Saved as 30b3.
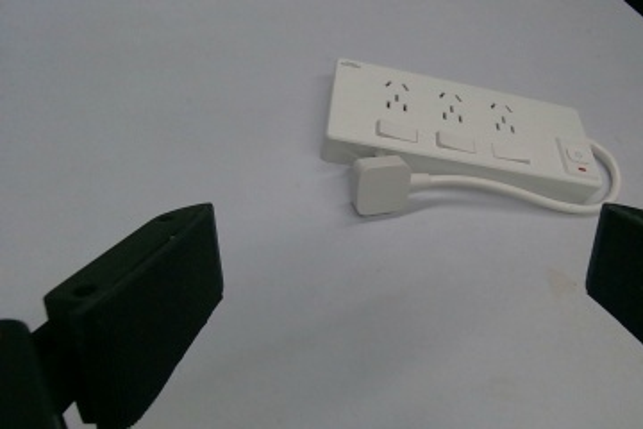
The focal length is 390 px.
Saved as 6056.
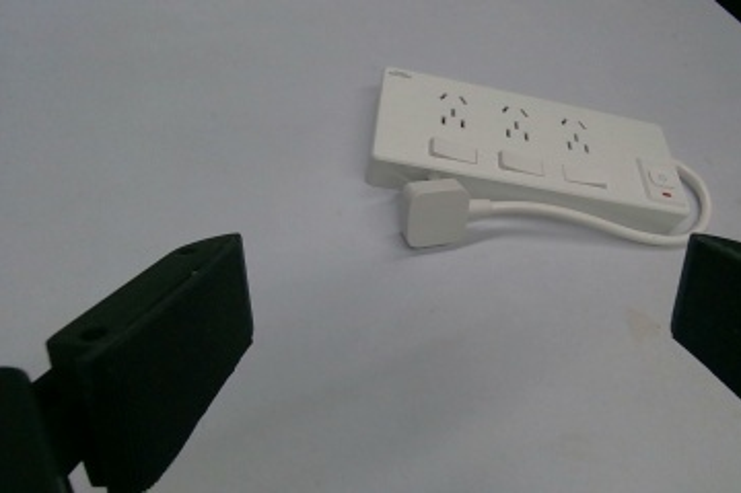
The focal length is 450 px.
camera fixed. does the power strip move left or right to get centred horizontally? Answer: left
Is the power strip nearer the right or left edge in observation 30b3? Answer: right
